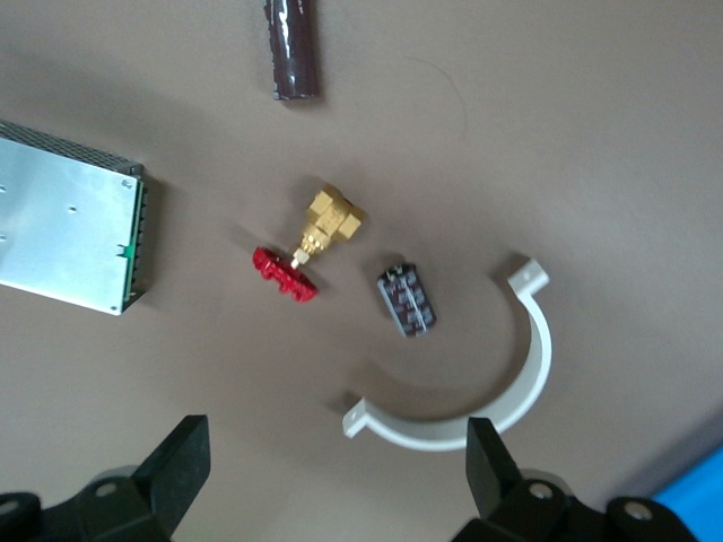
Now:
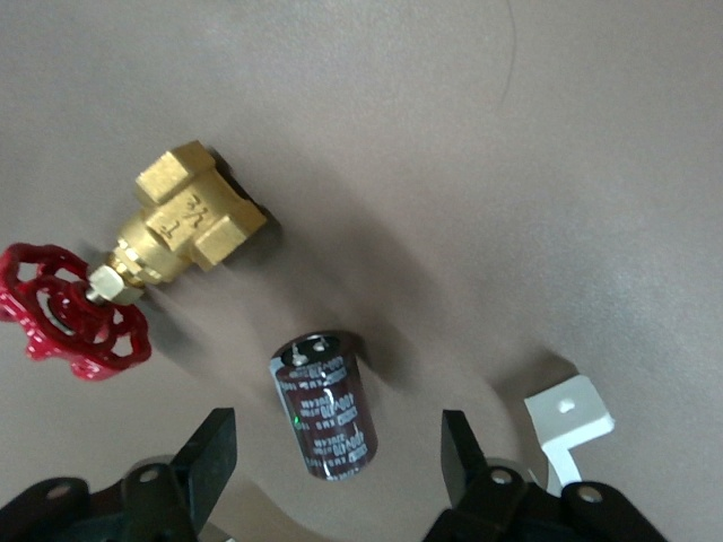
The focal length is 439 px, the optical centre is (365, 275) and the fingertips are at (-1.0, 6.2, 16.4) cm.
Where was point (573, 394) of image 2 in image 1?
[529, 270]
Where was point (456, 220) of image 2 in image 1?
[453, 195]
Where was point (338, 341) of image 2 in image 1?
[407, 266]
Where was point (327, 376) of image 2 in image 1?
[408, 281]
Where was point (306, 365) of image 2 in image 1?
[396, 278]
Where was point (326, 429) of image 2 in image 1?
[412, 308]
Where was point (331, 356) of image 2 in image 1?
[407, 271]
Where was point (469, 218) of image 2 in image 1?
[459, 192]
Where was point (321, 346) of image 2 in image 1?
[400, 269]
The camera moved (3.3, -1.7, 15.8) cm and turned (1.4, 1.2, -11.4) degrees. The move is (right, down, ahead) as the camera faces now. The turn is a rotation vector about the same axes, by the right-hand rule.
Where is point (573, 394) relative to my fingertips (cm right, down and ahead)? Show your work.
Match in image 1: (529, 270)
Lens distortion: small
Corrected for the turn = (529, 270) rotated by (-1.4, -1.2, 11.4) degrees = (516, 312)
Shift in y = 312 − 394 = -82 px
Pixels from centre = 312 − 275 = 37 px
Depth = (focal length × move down − pixels from centre × move ahead) / shift = (439 × (-1.7) − 37 × 15.8) / (-82) = (-746.3 − 584.6) / (-82) = -1330.9 / (-82) = 16.2 cm
Right of the camera = (x − centre x) × depth / focal length = (573 − 365) × 16.2 / 439 = 7.7 cm
Down from the camera = (y − centre y) × depth / focal length = (394 − 275) × 16.2 / 439 = 4.4 cm
From the fingertips = (right, down, depth) − fingertips = (7.7, 4.4, 16.2) − (-1.0, 6.2, 16.4) = (8.7, -1.8, -0.2) cm
Between the fingers? no
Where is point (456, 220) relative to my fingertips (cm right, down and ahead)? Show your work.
Match in image 1: (453, 195)
Lens distortion: small
Corrected for the turn = (453, 195) rotated by (-1.4, -1.2, 11.4) degrees = (456, 224)
Shift in y = 224 − 220 = 4 px, too small to triangulate
Estimated depth ≈ 15.1 cm
Right of the camera = (x − centre x) × depth / focal length = (456 − 365) × 15.1 / 439 = 3.1 cm
Down from the camera = (y − centre y) × depth / focal length = (220 − 275) × 15.1 / 439 = -1.9 cm
From the fingertips = (right, down, depth) − fingertips = (3.1, -1.9, 15.1) − (-1.0, 6.2, 16.4) = (4.1, -8.1, -1.3) cm
Between the fingers? no
